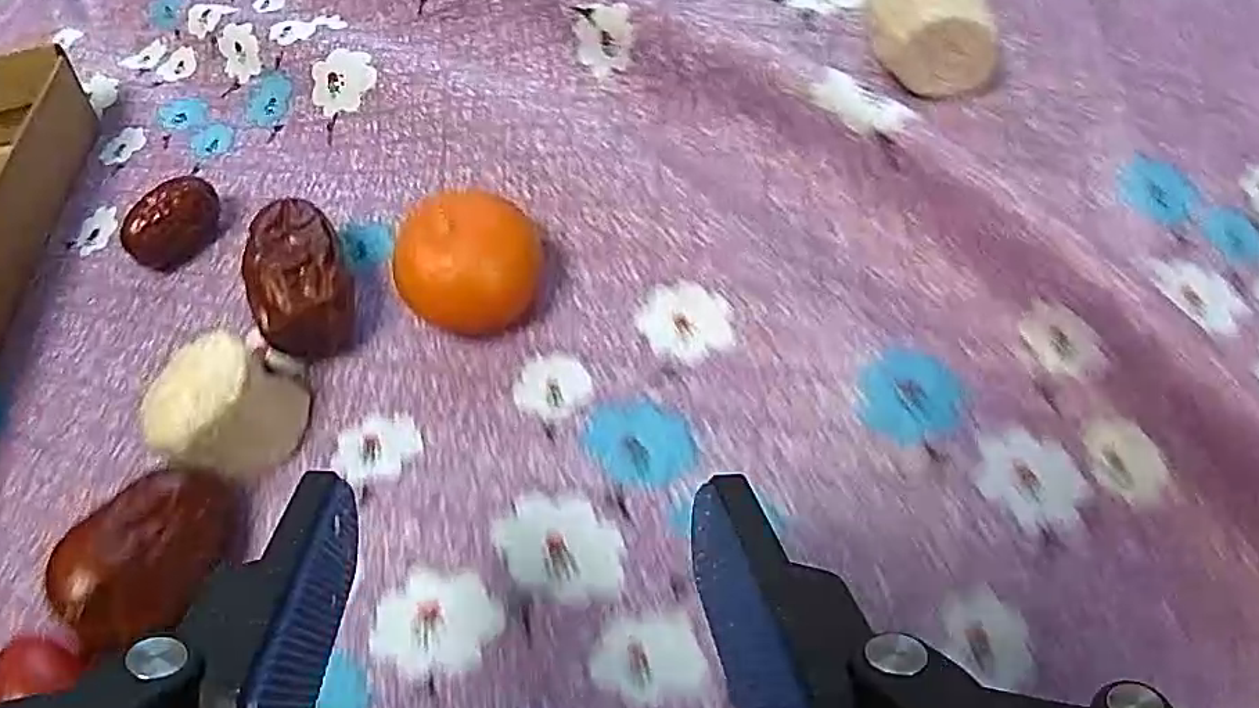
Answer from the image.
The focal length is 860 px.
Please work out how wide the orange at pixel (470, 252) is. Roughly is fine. That'd be about 3 centimeters.
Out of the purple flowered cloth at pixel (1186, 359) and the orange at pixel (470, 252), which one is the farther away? The orange, I'd say.
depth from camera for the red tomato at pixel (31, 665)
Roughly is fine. Approximately 14 centimeters.
